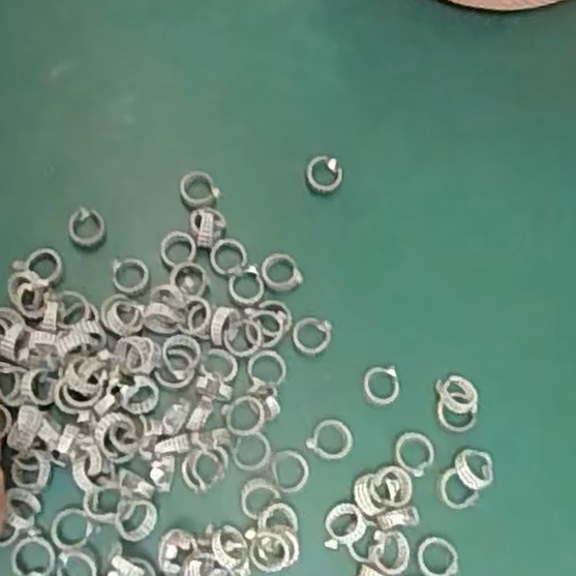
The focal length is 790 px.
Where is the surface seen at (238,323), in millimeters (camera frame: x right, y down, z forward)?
(-17, 11, 257)

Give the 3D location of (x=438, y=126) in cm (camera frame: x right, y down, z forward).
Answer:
(5.6, -6.0, 29.7)

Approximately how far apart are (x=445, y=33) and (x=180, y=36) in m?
0.10

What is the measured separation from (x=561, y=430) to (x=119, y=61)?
0.662 ft

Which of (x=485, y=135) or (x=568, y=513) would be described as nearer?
(x=568, y=513)

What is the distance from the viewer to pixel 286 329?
0.26 meters

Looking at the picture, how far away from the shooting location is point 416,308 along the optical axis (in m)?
0.28

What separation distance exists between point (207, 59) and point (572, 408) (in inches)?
7.04

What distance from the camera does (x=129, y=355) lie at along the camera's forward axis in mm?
247

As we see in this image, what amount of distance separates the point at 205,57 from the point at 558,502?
19.8cm

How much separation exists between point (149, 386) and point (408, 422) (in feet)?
0.28

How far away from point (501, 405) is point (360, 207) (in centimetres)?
8.4

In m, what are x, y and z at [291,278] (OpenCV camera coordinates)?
(0.001, -0.003, 0.265)

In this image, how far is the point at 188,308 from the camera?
0.841ft

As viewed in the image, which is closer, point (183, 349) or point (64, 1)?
point (183, 349)

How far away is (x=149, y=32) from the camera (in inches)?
11.50

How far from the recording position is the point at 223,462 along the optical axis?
24.4 cm

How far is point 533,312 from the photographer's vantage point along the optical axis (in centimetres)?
28.0

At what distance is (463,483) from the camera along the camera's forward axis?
0.25 metres

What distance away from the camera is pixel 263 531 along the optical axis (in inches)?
9.28

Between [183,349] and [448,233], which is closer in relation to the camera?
[183,349]
